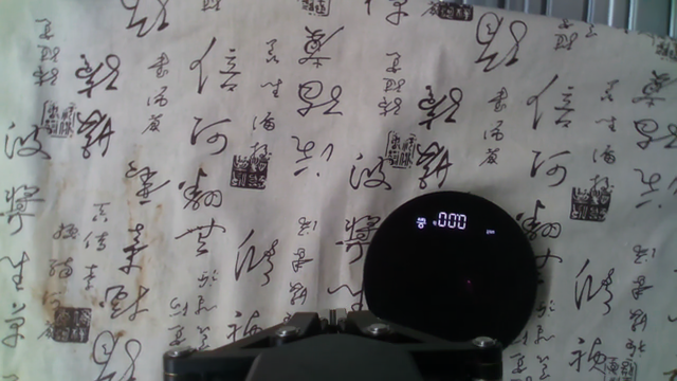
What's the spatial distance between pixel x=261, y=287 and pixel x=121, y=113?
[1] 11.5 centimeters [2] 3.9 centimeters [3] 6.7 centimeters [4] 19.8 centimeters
[4]
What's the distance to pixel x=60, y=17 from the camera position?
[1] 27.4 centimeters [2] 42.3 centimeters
[2]
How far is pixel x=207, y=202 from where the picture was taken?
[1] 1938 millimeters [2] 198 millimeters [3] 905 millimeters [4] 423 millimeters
[4]
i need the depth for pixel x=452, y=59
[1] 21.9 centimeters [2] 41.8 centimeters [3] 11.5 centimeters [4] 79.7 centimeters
[2]
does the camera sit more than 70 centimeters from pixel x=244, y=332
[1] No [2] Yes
[1]
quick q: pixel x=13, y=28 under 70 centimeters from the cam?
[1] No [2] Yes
[2]
